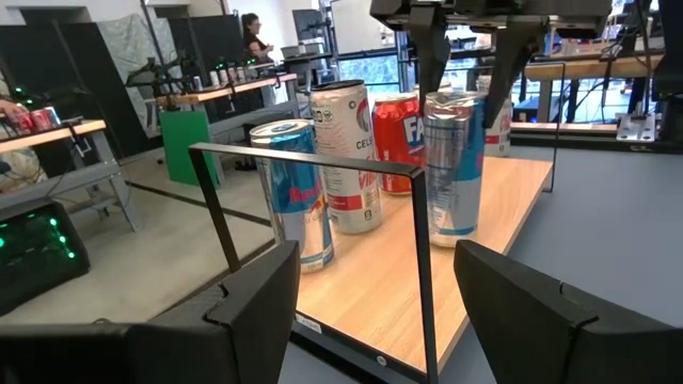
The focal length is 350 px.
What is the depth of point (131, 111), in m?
3.678
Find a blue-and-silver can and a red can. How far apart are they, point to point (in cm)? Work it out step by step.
Blue-and-silver can: at (454, 108), depth ≈ 28.1 cm
Red can: at (397, 121), depth ≈ 41.7 cm
Offset across the image ≈ 3.1 cm
Depth offset = 41.7 − 28.1 = 13.6 cm
Total distance = √(offset across the image² + depth offset²) = √(3.1² + 13.6²) = 13.9 cm
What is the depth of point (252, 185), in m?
3.256
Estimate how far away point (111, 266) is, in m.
2.237
